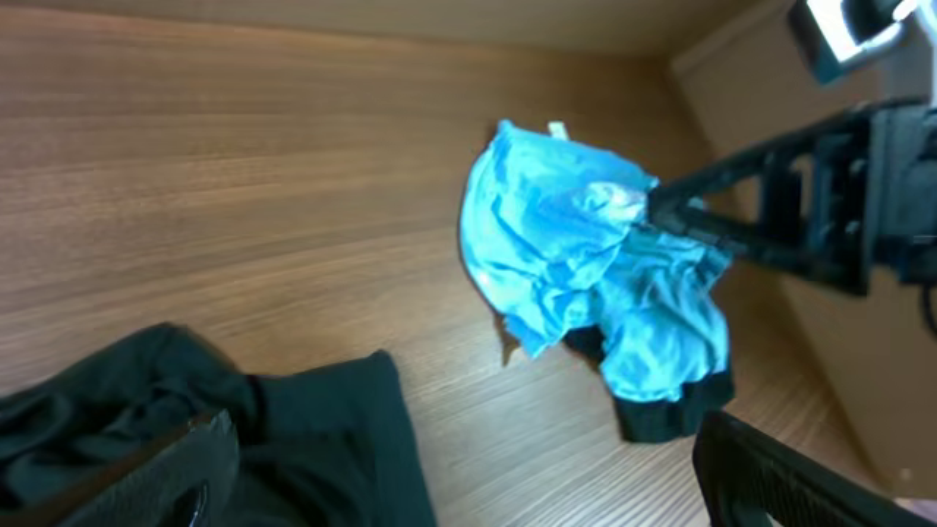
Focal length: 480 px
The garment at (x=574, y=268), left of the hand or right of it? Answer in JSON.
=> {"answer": "right"}
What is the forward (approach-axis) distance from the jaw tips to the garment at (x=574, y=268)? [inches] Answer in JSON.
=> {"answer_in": 14.5}
